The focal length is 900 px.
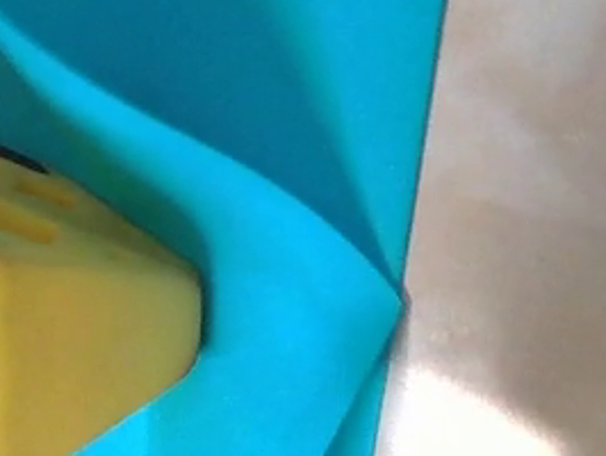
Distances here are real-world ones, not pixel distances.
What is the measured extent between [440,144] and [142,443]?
78mm

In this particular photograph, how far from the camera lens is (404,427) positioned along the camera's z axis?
0.114m

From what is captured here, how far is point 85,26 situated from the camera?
128 millimetres

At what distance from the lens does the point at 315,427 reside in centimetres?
12.1

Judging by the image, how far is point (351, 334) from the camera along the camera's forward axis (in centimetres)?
11.4

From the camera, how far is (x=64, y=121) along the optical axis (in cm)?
14.8

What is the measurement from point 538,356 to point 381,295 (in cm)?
2.0

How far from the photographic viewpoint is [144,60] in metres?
0.130

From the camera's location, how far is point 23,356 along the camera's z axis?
0.351ft

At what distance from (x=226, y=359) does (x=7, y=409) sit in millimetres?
34

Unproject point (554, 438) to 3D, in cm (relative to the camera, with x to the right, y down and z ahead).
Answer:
(2.8, 2.4, 10.0)

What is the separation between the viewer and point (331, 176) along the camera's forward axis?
0.372 feet

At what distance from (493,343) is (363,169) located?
0.026m

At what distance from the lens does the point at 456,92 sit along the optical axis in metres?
0.101

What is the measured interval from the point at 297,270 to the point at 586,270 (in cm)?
3.8

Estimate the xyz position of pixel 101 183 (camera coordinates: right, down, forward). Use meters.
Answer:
(-0.033, -0.007, 0.145)

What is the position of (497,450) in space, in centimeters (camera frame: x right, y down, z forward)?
(2.3, 2.6, 10.6)
